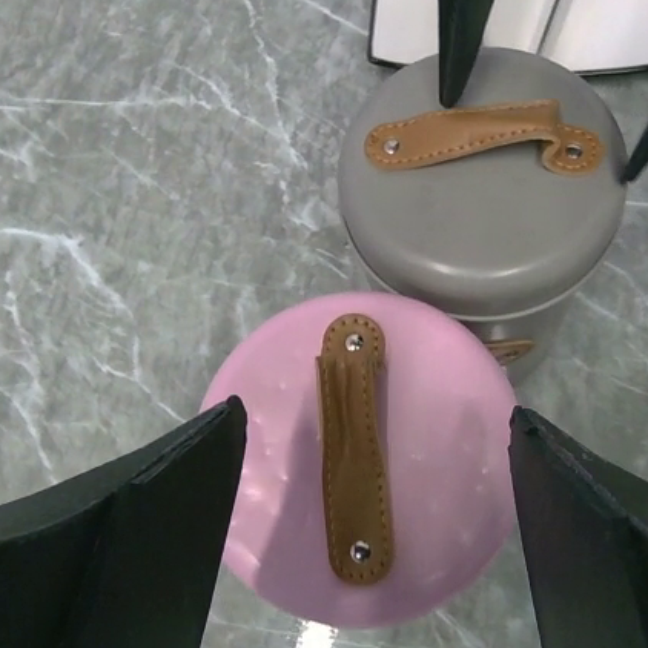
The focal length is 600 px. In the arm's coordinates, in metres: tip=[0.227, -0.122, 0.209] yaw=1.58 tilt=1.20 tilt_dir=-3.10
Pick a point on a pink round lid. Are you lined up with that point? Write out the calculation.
Pink round lid: at (449, 404)
Where the gripper would land, going straight down: (391, 442)
Error right in the image ~ 0.018 m
Error up in the image ~ 0.012 m
Image right, in the arm's axes = (cos(yaw), sin(yaw)) = (cos(1.58), sin(1.58)) = (-0.009, 1.000)
Image up, in the arm's axes = (-sin(yaw), cos(yaw)) = (-1.000, -0.009)
Move = error right * image right + error up * image up = 0.018 * (-0.009, 1.000) + 0.012 * (-1.000, -0.009) = (-0.012, 0.018) m
Target = tip + move = (0.227, -0.122) + (-0.012, 0.018) = (0.215, -0.104) m
Distance to move = sqrt((-0.012)**2 + 0.018**2) = 0.022 m
Lined up (within 0.02 m)? 0.022 >= 0.02, so no
